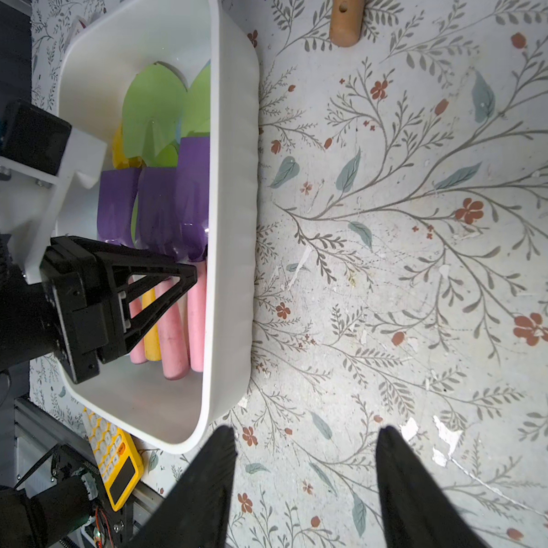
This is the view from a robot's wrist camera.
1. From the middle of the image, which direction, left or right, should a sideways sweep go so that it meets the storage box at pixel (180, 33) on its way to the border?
left
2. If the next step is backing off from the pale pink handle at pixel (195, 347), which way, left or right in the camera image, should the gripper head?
right
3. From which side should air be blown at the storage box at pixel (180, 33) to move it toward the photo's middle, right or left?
left
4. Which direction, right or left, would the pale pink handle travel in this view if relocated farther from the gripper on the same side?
left
